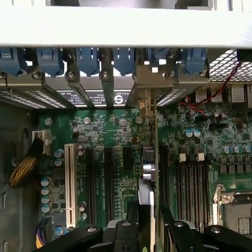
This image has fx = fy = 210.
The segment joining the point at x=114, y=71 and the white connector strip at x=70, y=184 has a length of 14.3 cm.
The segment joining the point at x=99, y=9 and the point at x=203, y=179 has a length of 21.1 cm.
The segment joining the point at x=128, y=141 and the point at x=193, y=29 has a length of 16.2 cm.
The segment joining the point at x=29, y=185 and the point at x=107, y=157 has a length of 8.5 cm.
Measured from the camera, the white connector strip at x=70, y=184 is 21.9 cm away.
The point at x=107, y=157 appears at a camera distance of 23.1 cm.
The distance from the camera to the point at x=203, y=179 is 23.5 cm.
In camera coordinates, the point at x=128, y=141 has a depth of 23.5 cm.
